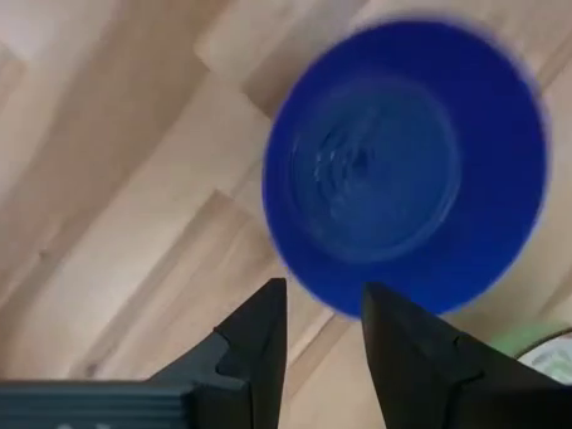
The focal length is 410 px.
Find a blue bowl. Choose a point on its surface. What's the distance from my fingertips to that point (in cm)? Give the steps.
Where the fingertips would meet: at (331, 301), depth ~ 11.0 cm
Blue bowl: at (406, 167), depth ~ 20.0 cm
Ahead = object depth - fingertip depth = 20.0 - 11.0 = 9.0 cm
Right of the fingertips ~ 4.5 cm
Down from the fingertips ~ -5.0 cm
Straight-line distance = sqrt(ahead**2 + right**2 + down**2) = sqrt(9.0**2 + 4.5**2 + (-5.0)**2) = 11.2 cm
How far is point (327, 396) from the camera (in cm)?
23.2
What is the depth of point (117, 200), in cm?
18.4
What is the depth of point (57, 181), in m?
0.177
